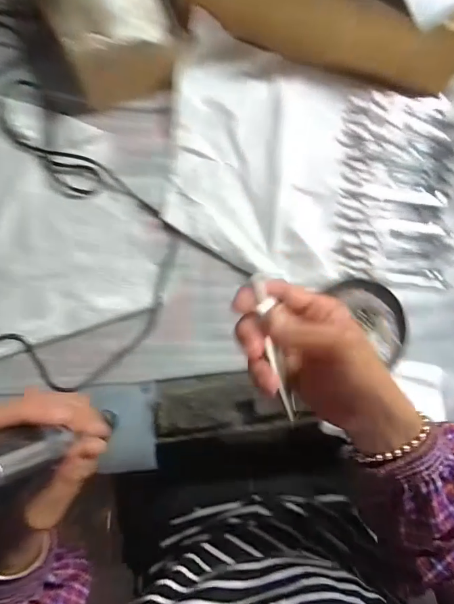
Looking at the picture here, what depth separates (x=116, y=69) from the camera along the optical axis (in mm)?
428

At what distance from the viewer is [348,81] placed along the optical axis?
0.47 meters

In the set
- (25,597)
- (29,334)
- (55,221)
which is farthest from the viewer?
(55,221)

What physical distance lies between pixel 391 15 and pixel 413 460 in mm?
430

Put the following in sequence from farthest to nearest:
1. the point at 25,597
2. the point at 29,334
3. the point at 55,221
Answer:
the point at 55,221
the point at 29,334
the point at 25,597

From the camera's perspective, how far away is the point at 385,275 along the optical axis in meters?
0.45

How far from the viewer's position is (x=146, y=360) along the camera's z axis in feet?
1.44

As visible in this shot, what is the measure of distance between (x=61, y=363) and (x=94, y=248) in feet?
0.42

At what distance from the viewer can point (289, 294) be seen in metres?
0.26

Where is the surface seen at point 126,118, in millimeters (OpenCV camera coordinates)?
(-109, -203, 463)

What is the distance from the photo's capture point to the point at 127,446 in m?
0.41

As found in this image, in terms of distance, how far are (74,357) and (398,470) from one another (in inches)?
13.03

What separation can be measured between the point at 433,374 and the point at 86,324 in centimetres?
38.4

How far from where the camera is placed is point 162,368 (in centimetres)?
44.3

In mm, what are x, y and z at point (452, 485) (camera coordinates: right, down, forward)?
(167, 136, 280)

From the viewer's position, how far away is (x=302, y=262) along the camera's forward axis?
1.485 feet

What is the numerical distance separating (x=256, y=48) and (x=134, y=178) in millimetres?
211

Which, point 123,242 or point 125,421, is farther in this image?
point 123,242

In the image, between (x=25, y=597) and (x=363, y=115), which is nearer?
(x=25, y=597)

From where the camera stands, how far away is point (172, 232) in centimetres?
45.9

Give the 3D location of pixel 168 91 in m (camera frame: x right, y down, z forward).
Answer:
(-0.062, -0.231, 0.456)

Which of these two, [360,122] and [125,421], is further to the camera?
[360,122]
